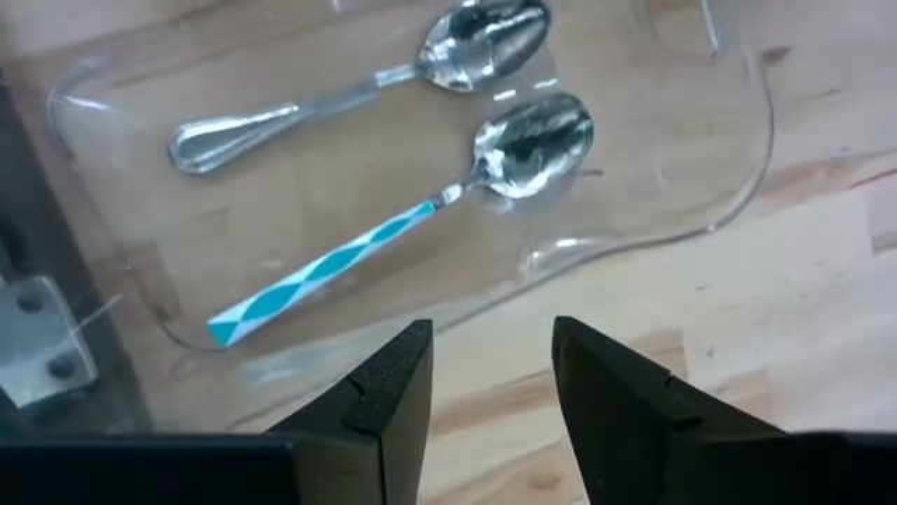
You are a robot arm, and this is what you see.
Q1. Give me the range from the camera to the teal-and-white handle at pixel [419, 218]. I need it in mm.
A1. Approximately 212 mm

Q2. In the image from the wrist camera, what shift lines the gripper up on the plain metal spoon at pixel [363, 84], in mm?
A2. Left by 53 mm; up by 59 mm

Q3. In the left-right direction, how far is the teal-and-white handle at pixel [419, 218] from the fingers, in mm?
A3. Left by 26 mm

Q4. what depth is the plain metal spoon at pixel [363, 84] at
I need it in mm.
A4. Approximately 214 mm

